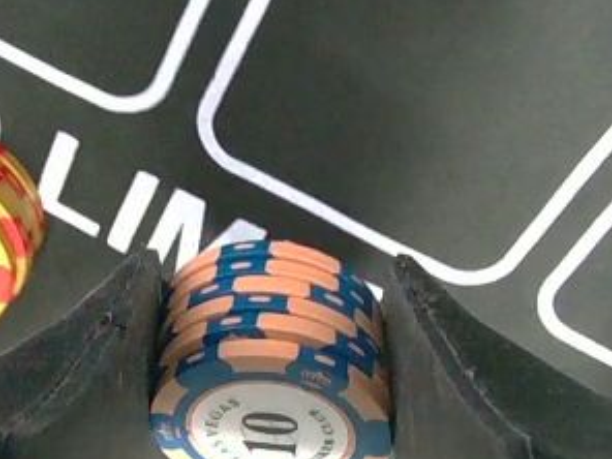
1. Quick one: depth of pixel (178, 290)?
14.0 cm
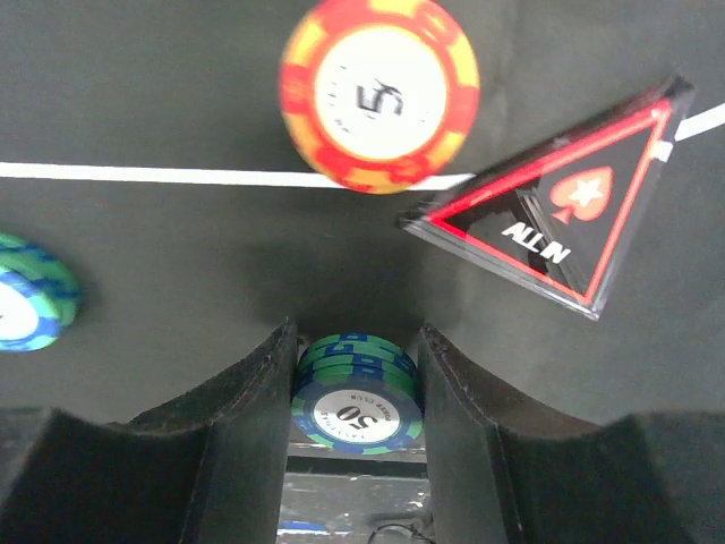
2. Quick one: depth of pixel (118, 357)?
16.7 cm
